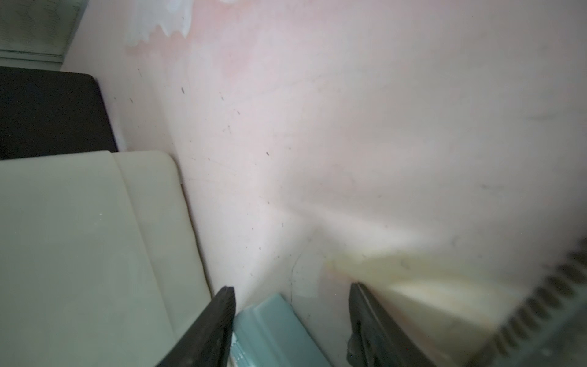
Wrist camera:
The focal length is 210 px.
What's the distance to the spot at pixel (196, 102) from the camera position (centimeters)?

approximately 14.3 cm

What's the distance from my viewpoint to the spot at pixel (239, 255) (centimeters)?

approximately 15.8 cm

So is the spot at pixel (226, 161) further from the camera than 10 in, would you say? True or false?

false

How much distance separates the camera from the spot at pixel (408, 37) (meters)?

approximately 0.061 m

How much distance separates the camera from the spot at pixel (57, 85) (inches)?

approximately 10.0 in

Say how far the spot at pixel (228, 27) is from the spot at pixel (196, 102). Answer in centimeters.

approximately 5.5 cm

